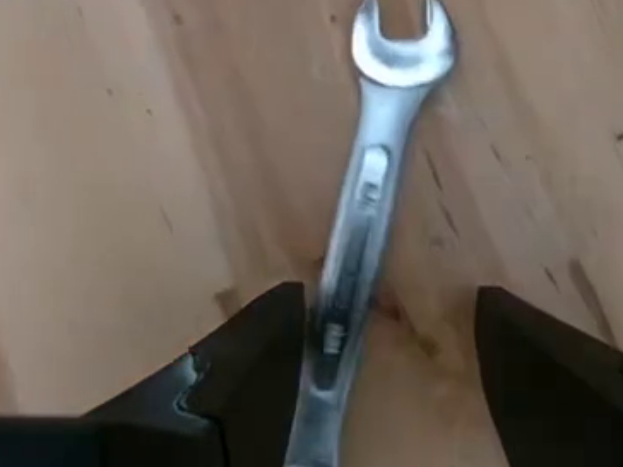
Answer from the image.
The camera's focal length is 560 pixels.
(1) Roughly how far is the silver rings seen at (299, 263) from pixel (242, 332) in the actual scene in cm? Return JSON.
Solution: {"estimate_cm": null}
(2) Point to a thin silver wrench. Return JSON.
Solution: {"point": [363, 189]}
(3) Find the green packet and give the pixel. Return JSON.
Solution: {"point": null}
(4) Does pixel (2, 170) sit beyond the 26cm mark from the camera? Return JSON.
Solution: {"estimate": false}
